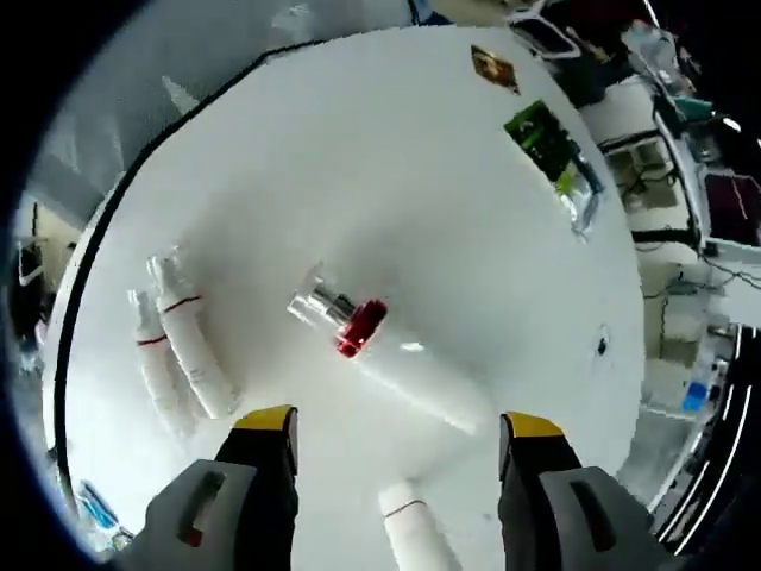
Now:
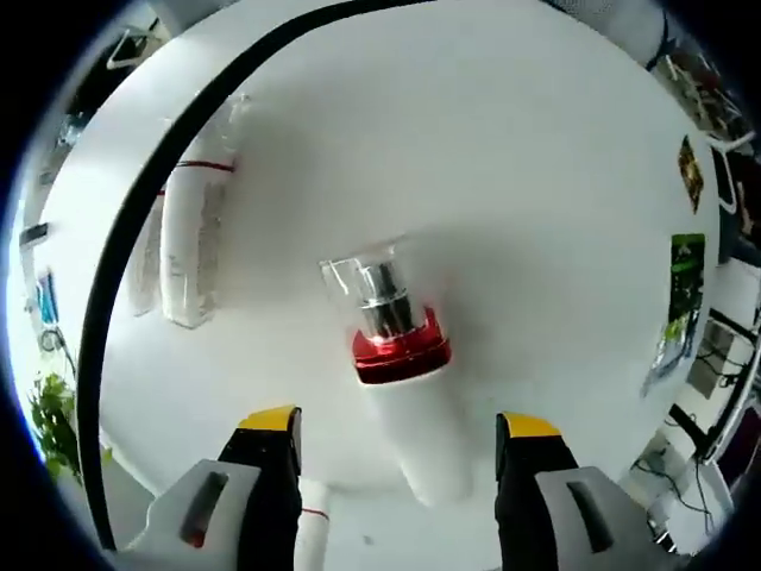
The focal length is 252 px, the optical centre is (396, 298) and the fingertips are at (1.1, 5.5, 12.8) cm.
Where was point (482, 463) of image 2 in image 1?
[490, 371]
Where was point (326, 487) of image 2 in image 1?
[408, 482]
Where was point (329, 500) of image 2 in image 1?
[418, 491]
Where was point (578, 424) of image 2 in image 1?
[547, 296]
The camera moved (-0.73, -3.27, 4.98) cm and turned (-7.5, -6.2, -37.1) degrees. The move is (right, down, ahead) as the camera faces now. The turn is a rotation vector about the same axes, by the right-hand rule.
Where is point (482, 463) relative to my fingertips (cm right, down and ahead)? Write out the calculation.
Same point in image 1: (490, 371)
Lens distortion: too large to triangulate
Depth by eye ≈ 15.5 cm
Right of the camera ≈ 6.6 cm
Down from the camera ≈ 12.6 cm
Offset = (right, down, depth) - fingertips = (6.6, 12.6, 15.5) - (1.1, 5.5, 12.8) = (5.5, 7.1, 2.7) cm
Would the fingertips close on that exact spot? no
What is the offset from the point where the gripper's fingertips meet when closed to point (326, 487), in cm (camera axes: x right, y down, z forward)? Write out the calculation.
Same point in image 1: (408, 482)
Lens distortion: too large to triangulate
Depth by eye ≈ 16.7 cm
Right of the camera ≈ -6.0 cm
Down from the camera ≈ 16.3 cm
Offset = (right, down, depth) - fingertips = (-6.0, 16.3, 16.7) - (1.1, 5.5, 12.8) = (-7.1, 10.8, 3.9) cm
Would the fingertips close on that exact spot? no
